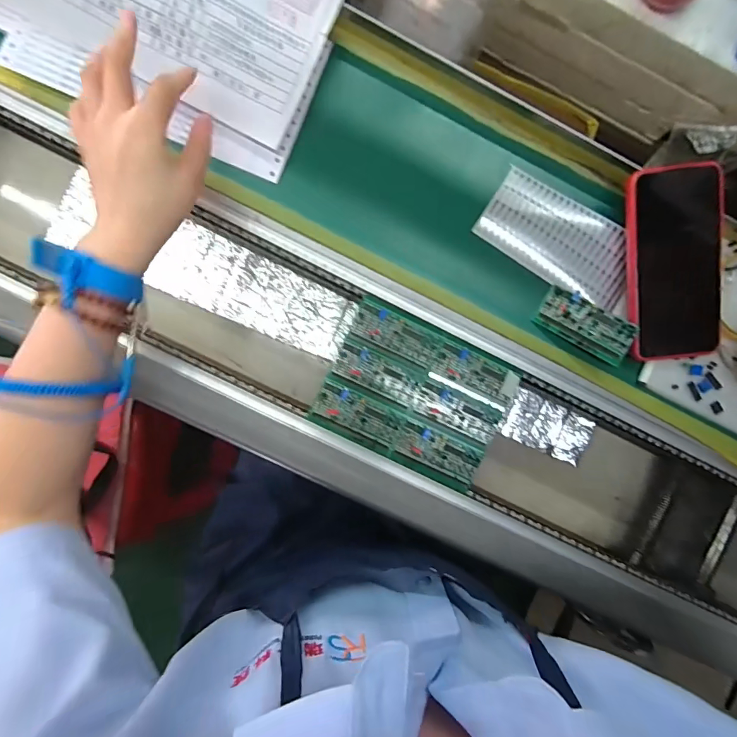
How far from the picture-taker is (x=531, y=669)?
259 millimetres

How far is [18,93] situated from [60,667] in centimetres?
43.3

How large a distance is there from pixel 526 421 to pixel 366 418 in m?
0.223

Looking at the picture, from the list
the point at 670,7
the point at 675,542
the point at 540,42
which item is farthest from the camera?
the point at 675,542

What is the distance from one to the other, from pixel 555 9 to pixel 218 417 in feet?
1.565

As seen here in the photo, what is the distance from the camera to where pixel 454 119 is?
1.297 ft

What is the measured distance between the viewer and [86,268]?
0.274 m

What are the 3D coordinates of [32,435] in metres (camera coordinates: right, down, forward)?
(-0.226, 0.045, 0.287)

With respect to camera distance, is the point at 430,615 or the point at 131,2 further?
the point at 131,2

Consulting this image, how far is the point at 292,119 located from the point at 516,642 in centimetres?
44.2

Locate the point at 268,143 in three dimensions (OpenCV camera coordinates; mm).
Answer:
(-85, -192, 364)

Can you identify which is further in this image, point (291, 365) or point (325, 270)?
point (291, 365)

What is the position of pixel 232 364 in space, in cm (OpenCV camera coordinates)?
(-15.9, -0.5, 49.6)

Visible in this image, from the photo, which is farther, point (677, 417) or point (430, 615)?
point (677, 417)

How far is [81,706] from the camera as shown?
19.0 centimetres

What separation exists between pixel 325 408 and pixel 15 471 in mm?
224

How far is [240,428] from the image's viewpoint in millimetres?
386

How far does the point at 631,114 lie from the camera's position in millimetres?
453

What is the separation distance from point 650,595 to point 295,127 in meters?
0.558

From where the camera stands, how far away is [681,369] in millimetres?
389

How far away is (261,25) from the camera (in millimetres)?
354

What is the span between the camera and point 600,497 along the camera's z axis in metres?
0.531

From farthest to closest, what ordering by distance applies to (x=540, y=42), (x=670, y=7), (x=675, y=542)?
(x=675, y=542) > (x=540, y=42) > (x=670, y=7)
